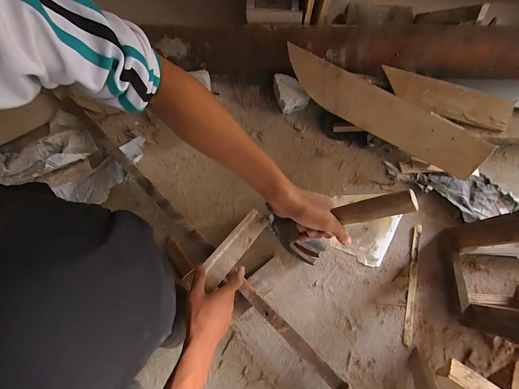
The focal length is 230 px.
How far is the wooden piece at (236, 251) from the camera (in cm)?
49.5
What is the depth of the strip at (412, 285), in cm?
54.1
